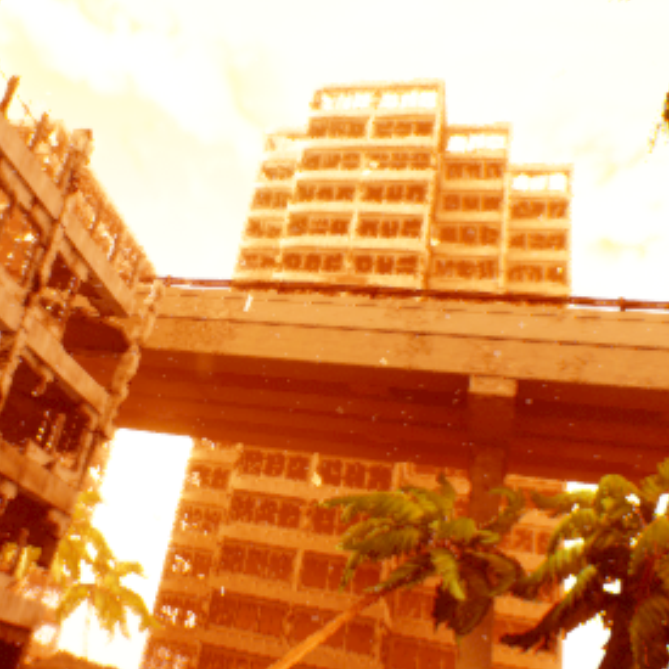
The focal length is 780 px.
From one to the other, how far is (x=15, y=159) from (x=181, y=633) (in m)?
39.9

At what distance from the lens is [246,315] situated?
3297cm

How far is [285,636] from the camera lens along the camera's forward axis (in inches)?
1718

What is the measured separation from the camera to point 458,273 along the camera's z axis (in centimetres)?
6220

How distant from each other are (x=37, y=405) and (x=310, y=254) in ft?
115

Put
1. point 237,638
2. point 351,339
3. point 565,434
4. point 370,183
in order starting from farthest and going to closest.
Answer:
point 370,183 → point 237,638 → point 565,434 → point 351,339

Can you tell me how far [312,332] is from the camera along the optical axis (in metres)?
32.3

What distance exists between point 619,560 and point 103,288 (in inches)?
653

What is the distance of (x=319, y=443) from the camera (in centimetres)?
4129

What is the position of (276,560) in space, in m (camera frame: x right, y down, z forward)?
(-4.19, 15.11, 52.33)

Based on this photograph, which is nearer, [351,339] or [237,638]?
[351,339]

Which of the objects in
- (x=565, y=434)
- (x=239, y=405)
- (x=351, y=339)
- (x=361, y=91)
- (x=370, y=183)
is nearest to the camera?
(x=351, y=339)

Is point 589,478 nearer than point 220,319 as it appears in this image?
No

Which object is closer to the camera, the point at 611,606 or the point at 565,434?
the point at 611,606

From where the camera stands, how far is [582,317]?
30944mm

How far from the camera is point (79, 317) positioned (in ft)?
78.0

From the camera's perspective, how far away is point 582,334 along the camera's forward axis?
30.6 metres

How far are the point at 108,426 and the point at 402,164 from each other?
139 ft

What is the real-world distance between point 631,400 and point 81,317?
20261 mm

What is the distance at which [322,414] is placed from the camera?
123 feet

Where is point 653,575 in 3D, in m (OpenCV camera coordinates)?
(8.73, 6.74, 23.56)

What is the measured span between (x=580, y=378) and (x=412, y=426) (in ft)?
29.5

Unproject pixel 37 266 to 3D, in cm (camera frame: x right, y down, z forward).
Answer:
(-734, -169, 1828)
